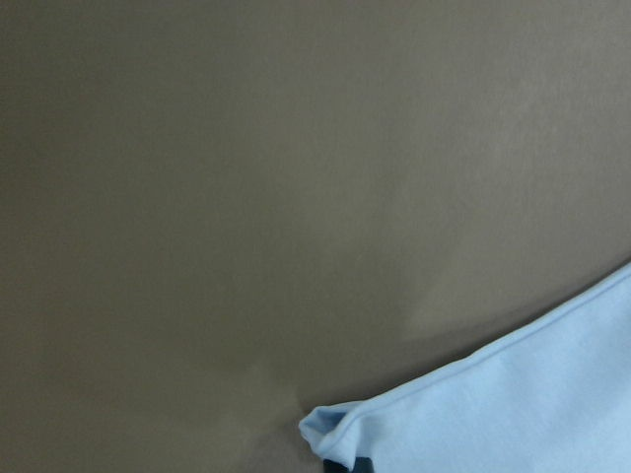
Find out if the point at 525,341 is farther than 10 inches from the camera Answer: nope
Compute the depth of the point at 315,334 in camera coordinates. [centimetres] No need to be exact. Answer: about 16 centimetres
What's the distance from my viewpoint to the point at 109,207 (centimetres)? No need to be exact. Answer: about 15 centimetres
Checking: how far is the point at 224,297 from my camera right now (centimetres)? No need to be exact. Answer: about 16 centimetres
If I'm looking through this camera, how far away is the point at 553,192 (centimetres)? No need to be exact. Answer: about 18 centimetres
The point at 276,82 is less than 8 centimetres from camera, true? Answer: nope
